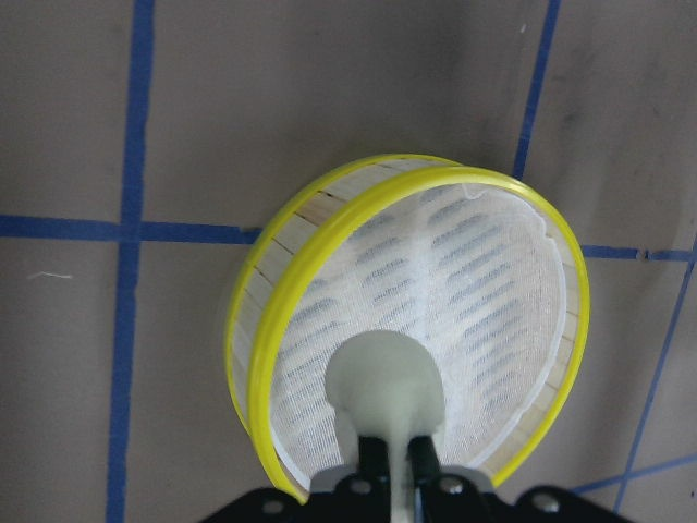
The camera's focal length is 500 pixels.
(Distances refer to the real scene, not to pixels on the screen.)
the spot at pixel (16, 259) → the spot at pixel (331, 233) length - 5.8 inches
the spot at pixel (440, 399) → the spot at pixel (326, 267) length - 5.0 inches
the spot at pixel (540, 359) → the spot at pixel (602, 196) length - 5.6 inches
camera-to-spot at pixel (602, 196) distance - 15.6 inches
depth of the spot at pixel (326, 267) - 10.6 inches
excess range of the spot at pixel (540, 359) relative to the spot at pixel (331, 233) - 4.7 inches
